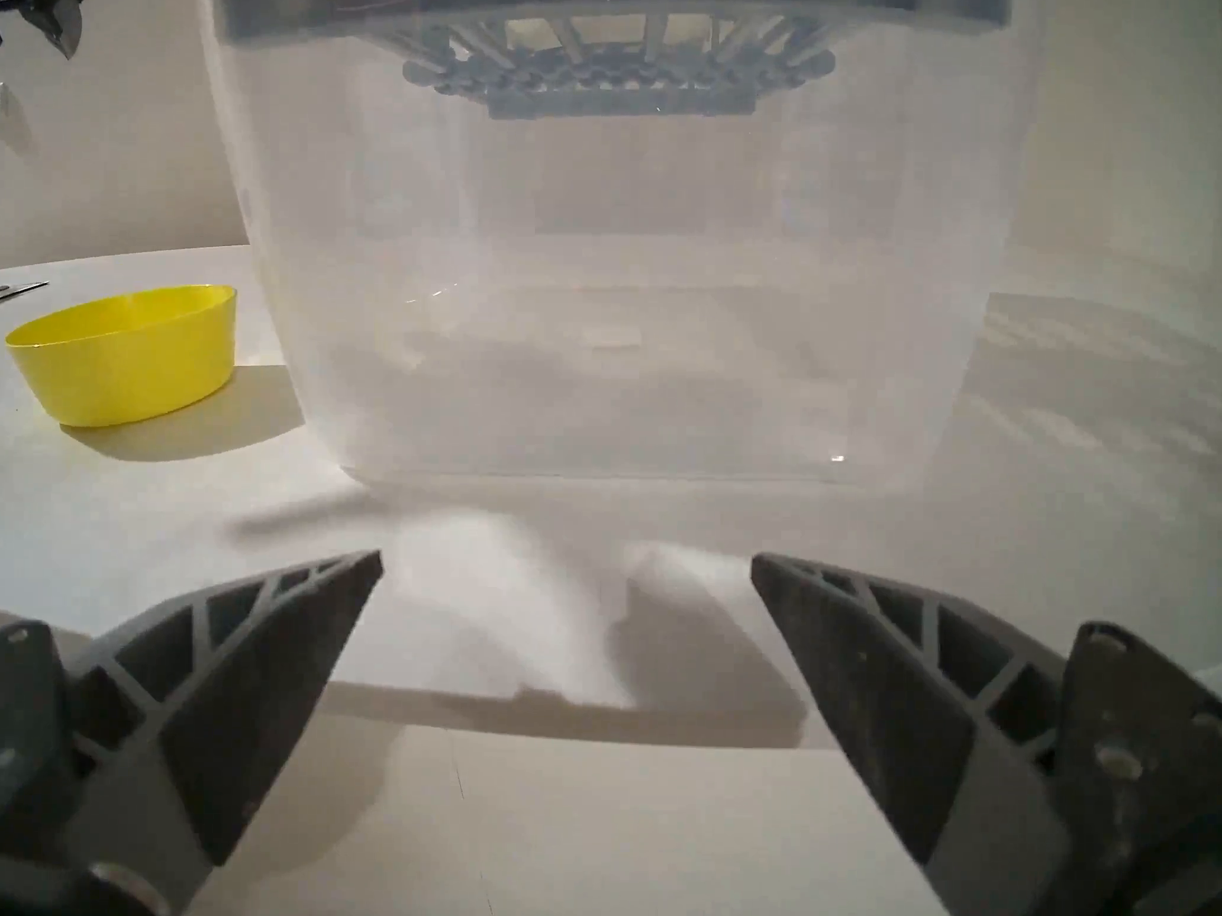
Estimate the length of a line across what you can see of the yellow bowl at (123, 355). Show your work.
Physical size ≈ 10.1 cm
Edges: (24, 379), (235, 337)
Apparent size = √((235 - 24)² + (379 - 337)²) = 215 px
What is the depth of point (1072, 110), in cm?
81.8
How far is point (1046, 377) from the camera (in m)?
0.298
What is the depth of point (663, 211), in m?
0.157
